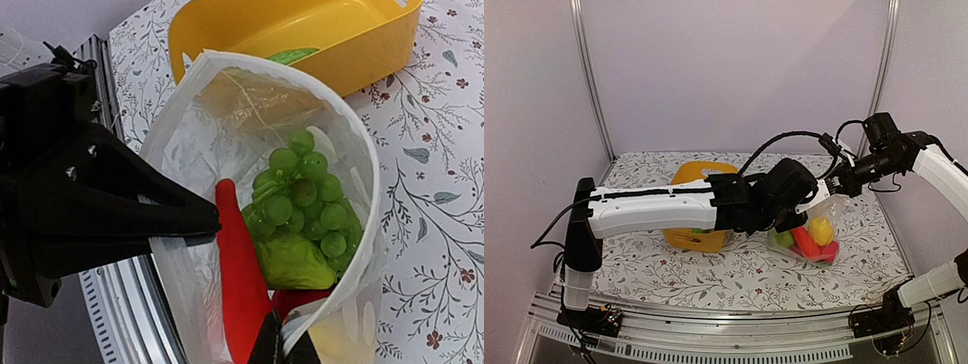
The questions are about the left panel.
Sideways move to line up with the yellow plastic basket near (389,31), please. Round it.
12 centimeters right
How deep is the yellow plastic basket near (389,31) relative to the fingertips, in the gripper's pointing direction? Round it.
27 centimeters
